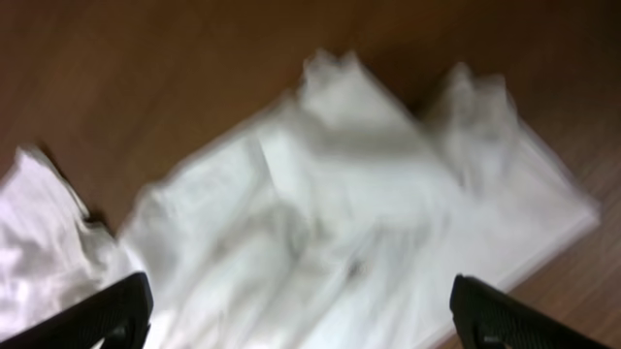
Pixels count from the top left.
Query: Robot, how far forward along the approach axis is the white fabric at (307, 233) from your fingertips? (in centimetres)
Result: 10.8 cm
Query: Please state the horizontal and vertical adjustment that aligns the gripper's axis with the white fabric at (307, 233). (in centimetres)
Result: 0.1 cm to the left, 5.6 cm down
